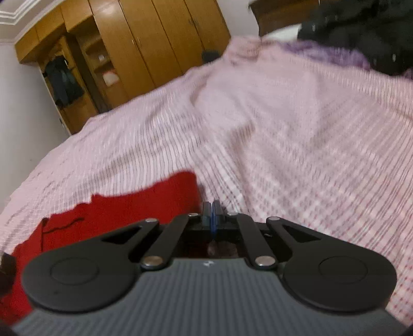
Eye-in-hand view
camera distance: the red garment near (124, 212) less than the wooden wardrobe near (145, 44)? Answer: Yes.
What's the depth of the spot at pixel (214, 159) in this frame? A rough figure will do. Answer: 22 cm.
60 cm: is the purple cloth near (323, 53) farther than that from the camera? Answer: No.
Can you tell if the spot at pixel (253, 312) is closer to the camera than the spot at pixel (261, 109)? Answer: Yes.
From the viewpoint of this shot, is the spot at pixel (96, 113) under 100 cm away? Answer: No.
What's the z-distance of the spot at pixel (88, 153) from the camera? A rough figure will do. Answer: 51 cm.
